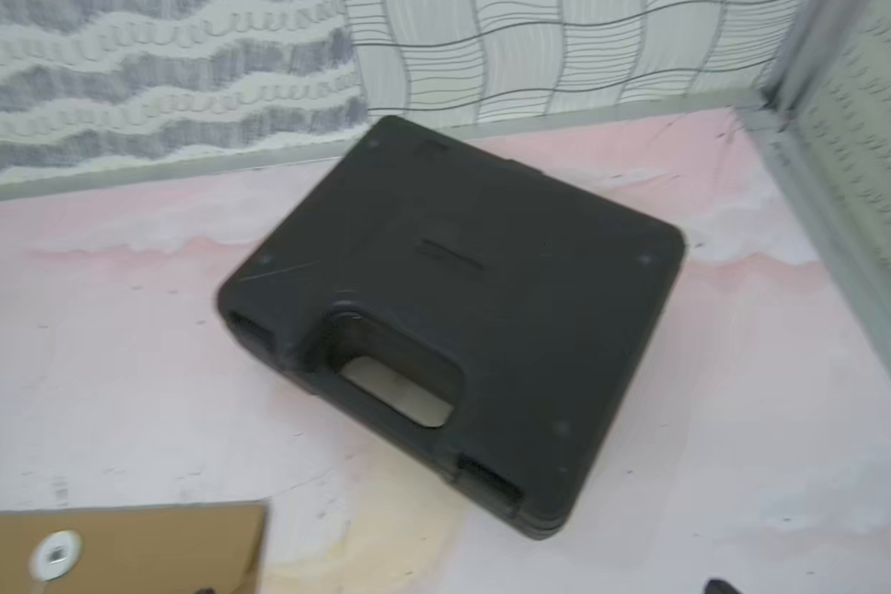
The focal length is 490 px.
Edge to edge, how wide is the black case at (442,263)?
[A] 0.140 m
[B] 0.224 m

B

What's the z-distance of the black case at (442,263) from the camera?
[A] 0.285 m
[B] 0.131 m

A

